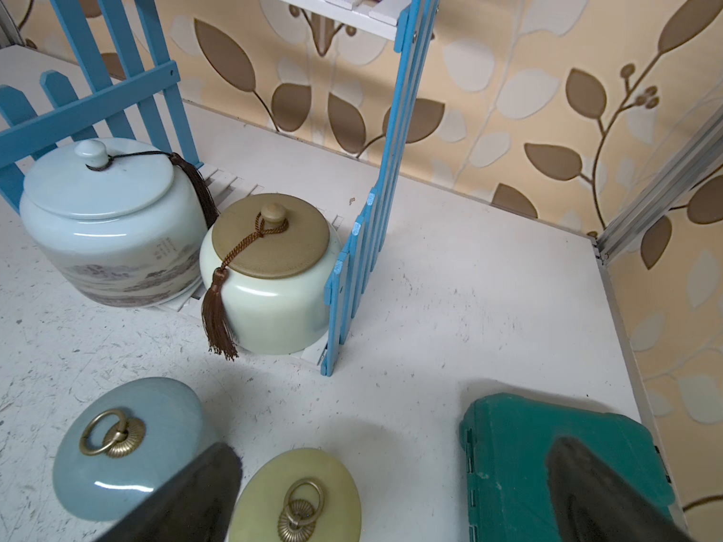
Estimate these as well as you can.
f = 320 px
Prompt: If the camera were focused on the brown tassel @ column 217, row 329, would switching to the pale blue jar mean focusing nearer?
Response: Yes.

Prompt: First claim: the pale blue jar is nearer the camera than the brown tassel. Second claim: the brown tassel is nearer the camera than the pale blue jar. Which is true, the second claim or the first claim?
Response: The first claim.

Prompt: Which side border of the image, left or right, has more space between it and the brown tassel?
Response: Right.

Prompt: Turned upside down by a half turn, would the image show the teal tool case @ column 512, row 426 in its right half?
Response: No.

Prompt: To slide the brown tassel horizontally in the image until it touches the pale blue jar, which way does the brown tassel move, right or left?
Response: Left.

